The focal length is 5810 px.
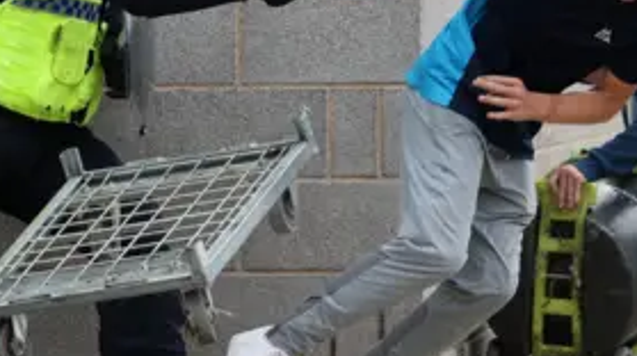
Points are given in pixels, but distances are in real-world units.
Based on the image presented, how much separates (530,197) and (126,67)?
118 centimetres

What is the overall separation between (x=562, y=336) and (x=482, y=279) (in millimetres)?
2432

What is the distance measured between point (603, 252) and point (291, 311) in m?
1.59

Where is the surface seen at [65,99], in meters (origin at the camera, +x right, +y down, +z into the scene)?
(-0.69, -0.21, 15.81)

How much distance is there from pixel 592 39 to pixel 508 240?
807 mm

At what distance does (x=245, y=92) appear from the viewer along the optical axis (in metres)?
16.9

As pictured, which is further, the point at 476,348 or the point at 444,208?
the point at 476,348

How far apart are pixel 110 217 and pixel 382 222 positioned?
1560mm

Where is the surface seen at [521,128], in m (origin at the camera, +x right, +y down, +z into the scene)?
(0.55, -0.13, 15.76)

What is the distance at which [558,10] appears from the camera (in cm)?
1536

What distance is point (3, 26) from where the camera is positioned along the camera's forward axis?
15.6 m

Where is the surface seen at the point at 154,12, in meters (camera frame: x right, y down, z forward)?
(-0.43, -0.43, 15.16)

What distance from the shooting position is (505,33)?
50.9 ft

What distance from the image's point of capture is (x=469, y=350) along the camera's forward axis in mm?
18431

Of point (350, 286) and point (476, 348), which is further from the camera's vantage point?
point (476, 348)

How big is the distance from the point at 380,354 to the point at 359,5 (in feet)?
4.24

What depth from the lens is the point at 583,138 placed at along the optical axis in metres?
21.7

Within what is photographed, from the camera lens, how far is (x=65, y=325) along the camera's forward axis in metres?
17.0

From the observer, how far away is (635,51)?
50.8 ft

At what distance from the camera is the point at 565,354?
1823cm

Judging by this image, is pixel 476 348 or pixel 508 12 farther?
pixel 476 348
